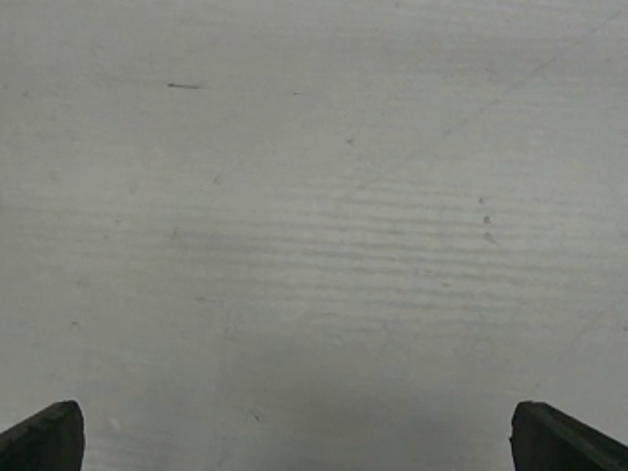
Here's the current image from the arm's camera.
[INFO] farther from lens, pixel (x=581, y=470) or pixel (x=406, y=424): pixel (x=406, y=424)
[INFO] camera depth of pixel (x=190, y=235): 20.7 centimeters
[INFO] pixel (x=414, y=271) distance from viewpoint: 20.1 centimeters
[INFO] pixel (x=477, y=204) camera depth: 20.3 centimeters
[INFO] estimated depth of pixel (x=17, y=171): 21.5 centimeters
[INFO] depth reading for pixel (x=374, y=151): 20.7 centimeters
